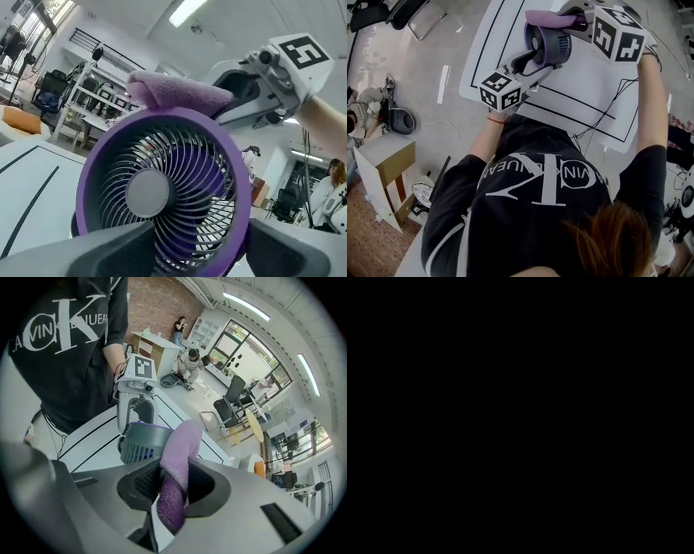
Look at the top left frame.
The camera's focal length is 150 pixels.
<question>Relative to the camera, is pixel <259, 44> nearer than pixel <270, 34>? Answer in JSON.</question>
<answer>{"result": false}</answer>
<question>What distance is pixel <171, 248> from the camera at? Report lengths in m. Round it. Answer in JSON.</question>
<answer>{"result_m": 0.1}</answer>
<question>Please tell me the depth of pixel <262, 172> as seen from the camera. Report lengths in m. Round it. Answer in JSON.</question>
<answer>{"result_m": 4.4}</answer>
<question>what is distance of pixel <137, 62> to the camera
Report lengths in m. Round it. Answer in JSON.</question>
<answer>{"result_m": 7.7}</answer>
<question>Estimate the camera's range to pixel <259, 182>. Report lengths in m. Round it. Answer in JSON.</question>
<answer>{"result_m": 4.4}</answer>
